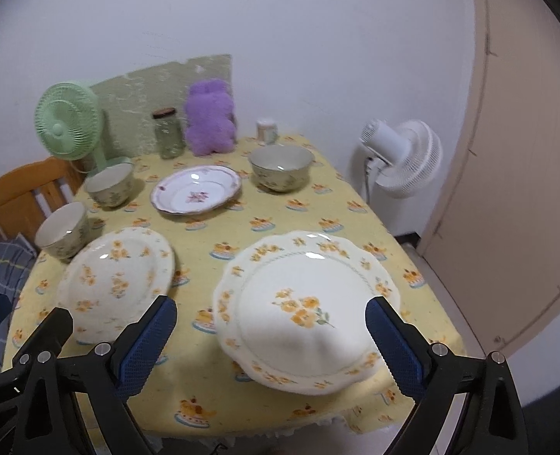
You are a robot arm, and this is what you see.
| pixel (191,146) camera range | 601 millimetres. |
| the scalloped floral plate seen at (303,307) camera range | 272 millimetres. |
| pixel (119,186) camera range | 391 millimetres. |
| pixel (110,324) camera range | 210 millimetres. |
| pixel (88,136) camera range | 393 millimetres. |
